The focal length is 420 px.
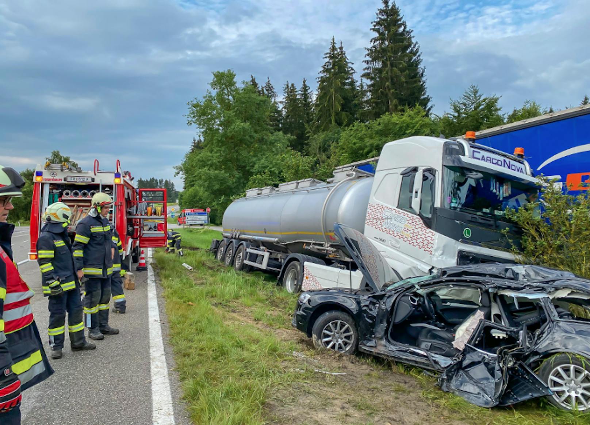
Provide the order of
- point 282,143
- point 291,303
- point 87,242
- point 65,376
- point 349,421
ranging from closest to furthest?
point 349,421 < point 65,376 < point 87,242 < point 291,303 < point 282,143

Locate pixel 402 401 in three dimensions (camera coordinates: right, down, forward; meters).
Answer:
(1.00, 1.77, 3.95)

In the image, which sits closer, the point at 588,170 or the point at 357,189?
the point at 588,170

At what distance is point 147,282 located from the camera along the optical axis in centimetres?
1062

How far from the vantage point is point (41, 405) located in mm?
3830

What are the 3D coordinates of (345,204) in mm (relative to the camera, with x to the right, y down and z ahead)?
(1039, -160, 8625)

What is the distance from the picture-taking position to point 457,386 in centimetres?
400

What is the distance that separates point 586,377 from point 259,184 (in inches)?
930

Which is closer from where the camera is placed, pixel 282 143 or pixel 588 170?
pixel 588 170

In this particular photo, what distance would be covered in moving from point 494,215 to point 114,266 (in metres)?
6.02

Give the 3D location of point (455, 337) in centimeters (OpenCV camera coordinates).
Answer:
(169, 132, 444)

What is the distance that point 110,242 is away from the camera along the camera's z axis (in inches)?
246

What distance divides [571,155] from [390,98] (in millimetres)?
31630

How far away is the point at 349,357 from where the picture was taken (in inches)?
199

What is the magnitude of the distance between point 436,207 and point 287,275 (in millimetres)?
4672

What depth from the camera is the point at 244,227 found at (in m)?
13.8

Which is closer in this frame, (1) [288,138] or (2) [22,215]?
(1) [288,138]

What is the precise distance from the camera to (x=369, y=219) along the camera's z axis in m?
7.73

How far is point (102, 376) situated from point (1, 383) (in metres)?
2.52

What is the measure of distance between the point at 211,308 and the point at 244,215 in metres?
6.72

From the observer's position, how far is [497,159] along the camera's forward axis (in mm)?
6562

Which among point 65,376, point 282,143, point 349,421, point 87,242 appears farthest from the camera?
point 282,143

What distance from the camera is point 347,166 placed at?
1052 cm
